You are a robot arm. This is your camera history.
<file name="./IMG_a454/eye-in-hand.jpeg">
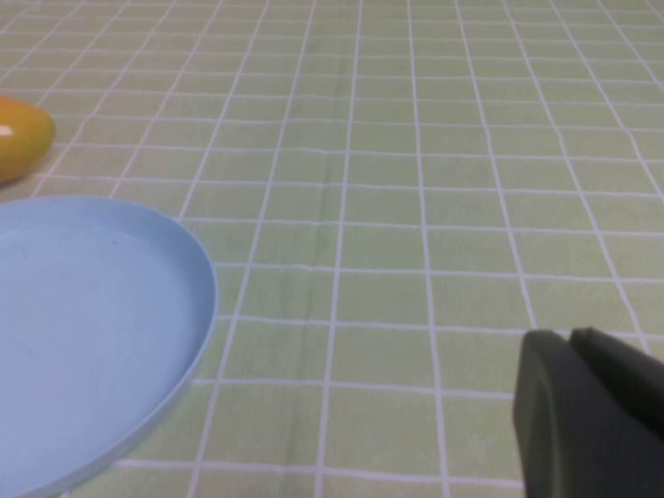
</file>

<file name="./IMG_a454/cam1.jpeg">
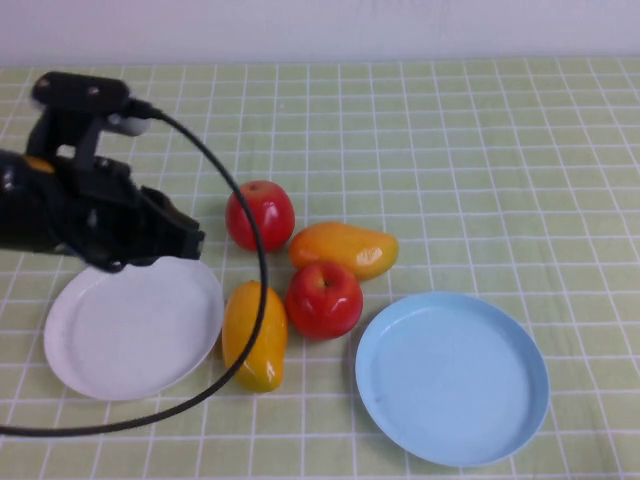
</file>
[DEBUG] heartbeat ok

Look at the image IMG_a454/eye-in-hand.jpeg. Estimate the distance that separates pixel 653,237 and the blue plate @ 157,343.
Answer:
Looks like 28.5 cm.
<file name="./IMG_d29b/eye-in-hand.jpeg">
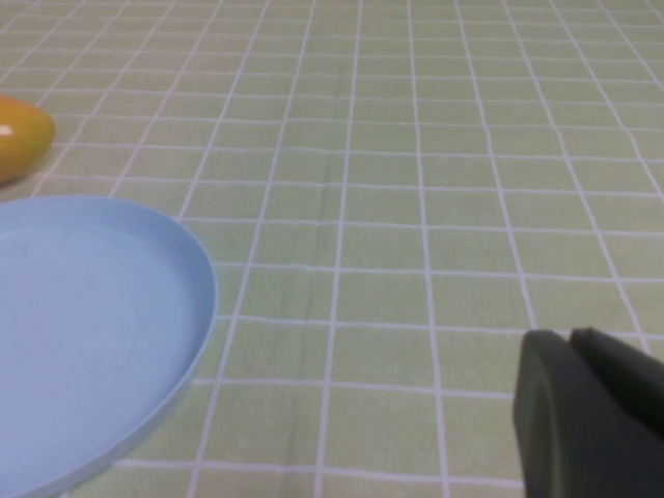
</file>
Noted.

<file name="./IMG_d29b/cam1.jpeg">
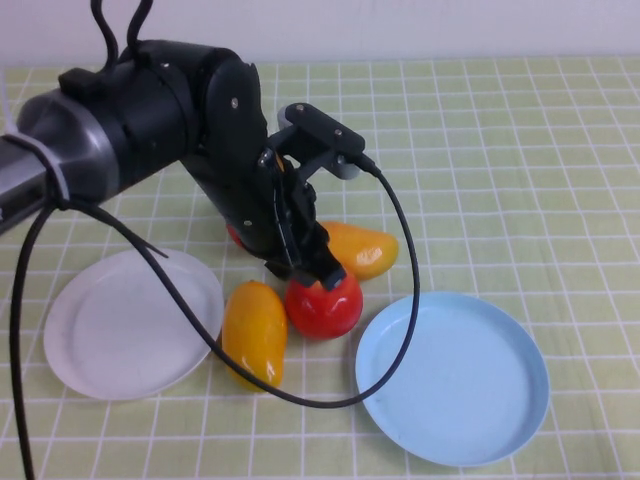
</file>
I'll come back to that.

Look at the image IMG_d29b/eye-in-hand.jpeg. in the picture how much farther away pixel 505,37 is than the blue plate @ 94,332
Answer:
Roughly 30.6 cm.
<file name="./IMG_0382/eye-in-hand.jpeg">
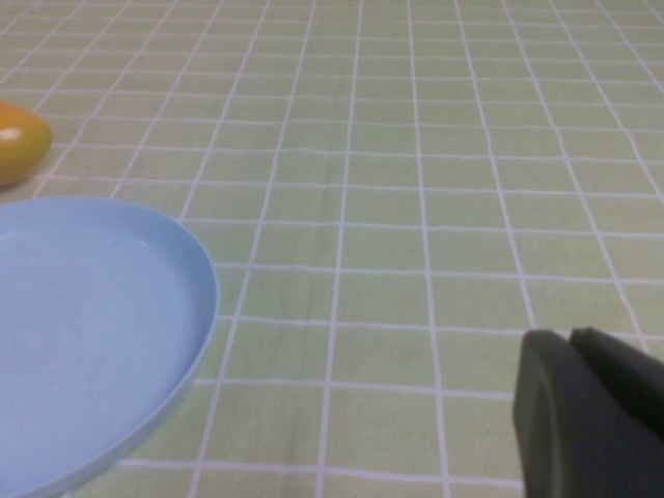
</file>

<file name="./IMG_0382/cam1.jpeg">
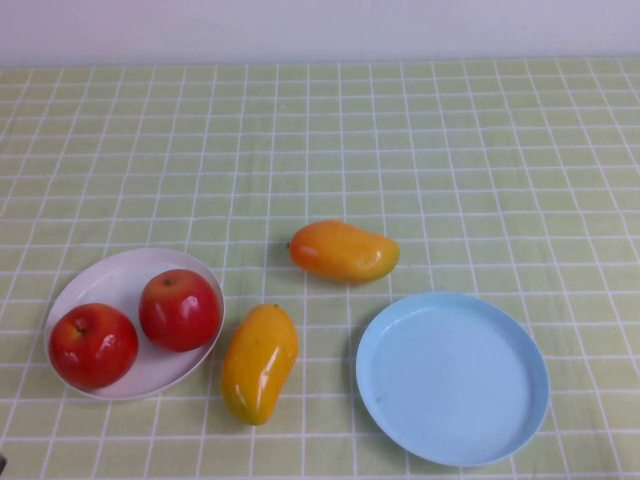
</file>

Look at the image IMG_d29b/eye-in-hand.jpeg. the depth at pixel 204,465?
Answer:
25.4 cm.
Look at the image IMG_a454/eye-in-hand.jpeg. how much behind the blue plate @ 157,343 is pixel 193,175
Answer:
I'd say 12.0 cm.
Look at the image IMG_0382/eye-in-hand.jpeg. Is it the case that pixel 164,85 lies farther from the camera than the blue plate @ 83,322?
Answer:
Yes.
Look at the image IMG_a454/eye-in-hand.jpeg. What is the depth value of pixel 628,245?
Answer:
36.5 cm from the camera.
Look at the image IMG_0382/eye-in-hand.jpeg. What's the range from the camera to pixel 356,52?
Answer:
I'd say 58.8 cm.
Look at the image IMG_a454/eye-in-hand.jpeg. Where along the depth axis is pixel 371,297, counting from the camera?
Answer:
It's 33.0 cm away.
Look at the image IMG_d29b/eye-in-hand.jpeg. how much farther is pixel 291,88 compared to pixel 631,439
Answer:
44.8 cm farther.
